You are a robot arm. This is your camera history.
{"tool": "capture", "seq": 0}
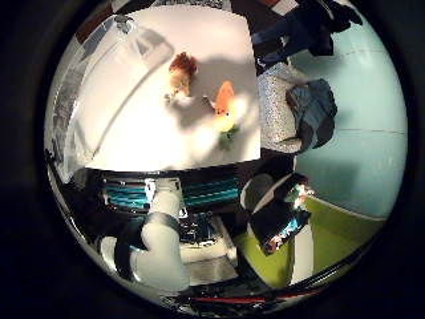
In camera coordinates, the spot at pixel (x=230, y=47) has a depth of 333 mm.
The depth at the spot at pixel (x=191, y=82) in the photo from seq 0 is 292 mm.
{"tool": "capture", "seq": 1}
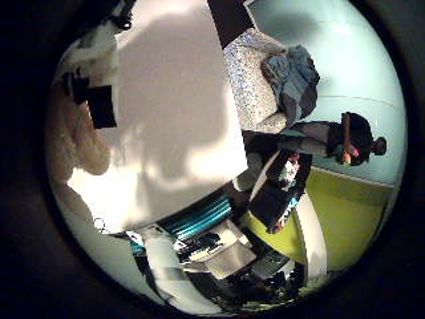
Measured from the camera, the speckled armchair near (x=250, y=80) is 705 mm away.
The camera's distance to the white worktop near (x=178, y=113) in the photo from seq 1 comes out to 172 mm.
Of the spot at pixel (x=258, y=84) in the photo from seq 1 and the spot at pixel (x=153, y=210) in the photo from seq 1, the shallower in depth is the spot at pixel (x=153, y=210) in the photo from seq 1.
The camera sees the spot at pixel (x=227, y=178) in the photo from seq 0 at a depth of 396 mm.
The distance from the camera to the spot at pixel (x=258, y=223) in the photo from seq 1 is 1384 mm.
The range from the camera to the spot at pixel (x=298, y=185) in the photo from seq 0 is 794 mm.
